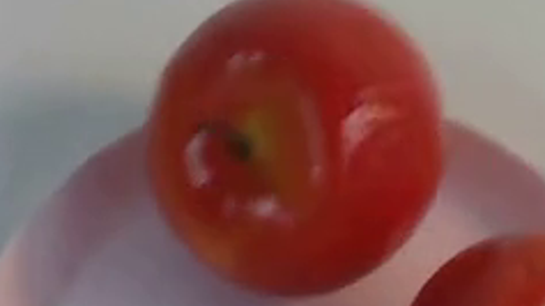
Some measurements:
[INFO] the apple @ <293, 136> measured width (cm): 7.4
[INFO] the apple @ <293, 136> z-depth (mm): 325
